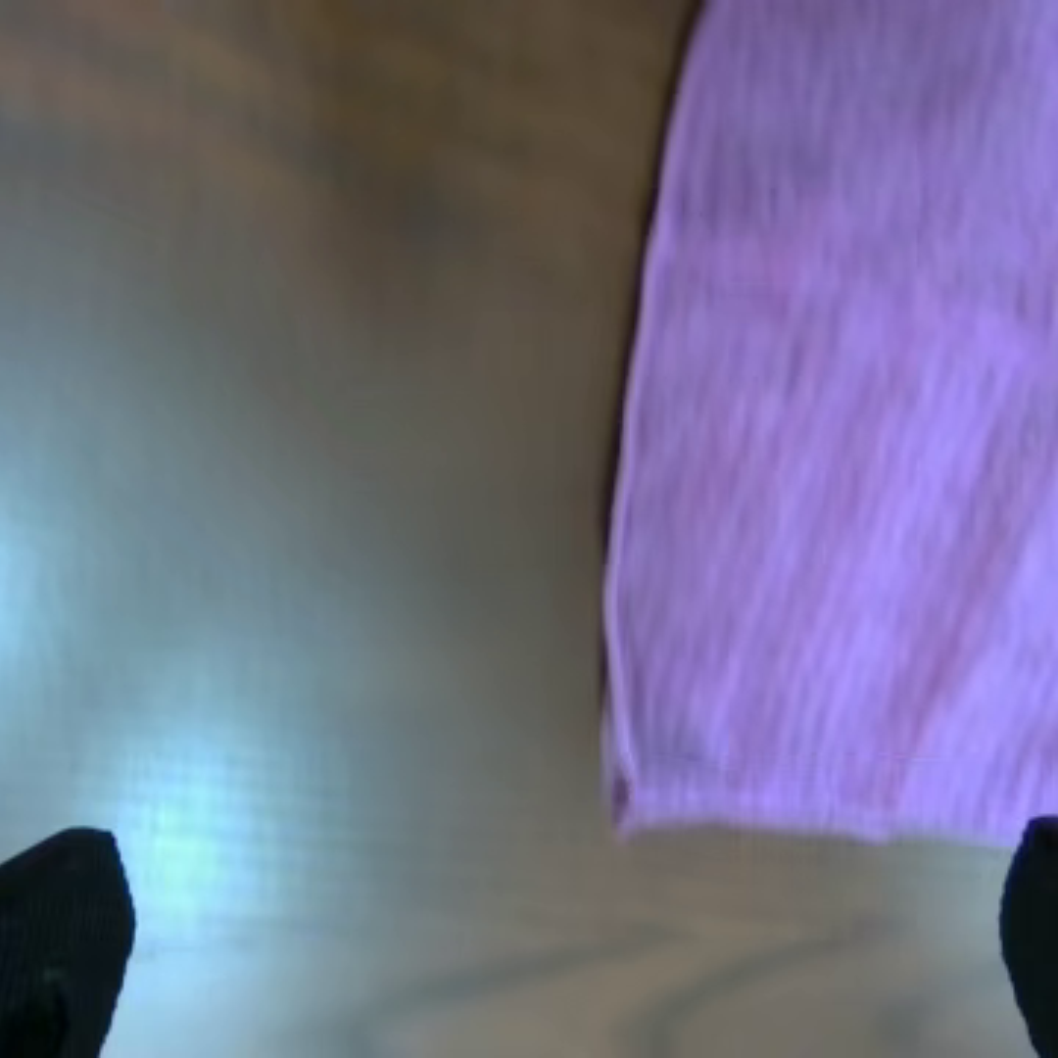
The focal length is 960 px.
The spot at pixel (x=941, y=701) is 0.0 cm above the table.
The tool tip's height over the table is 13.6 cm.
